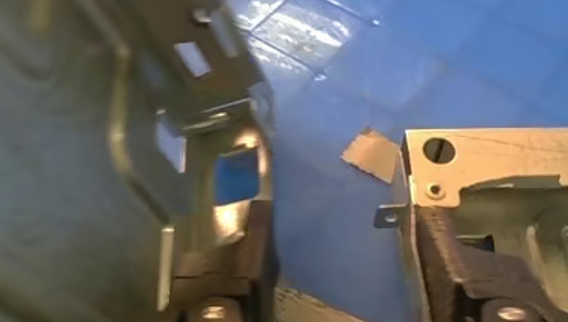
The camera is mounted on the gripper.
From the lens, the surface at x=340, y=305 is about 0.20 m away.
The surface at x=227, y=321 sits 0.11 m from the camera.
In the comparison between the surface at x=536, y=8 and the surface at x=365, y=271, the closer to the camera is the surface at x=365, y=271.
A string stretched from the surface at x=397, y=94 to the surface at x=340, y=305 would measure 0.08 m.
From the viewpoint of this photo, the surface at x=397, y=94 is 0.24 m away.
Looking through the camera, the surface at x=437, y=171 is about 0.18 m away.
Measured point to point, the surface at x=470, y=227 and the surface at x=437, y=171 are 0.02 m apart.
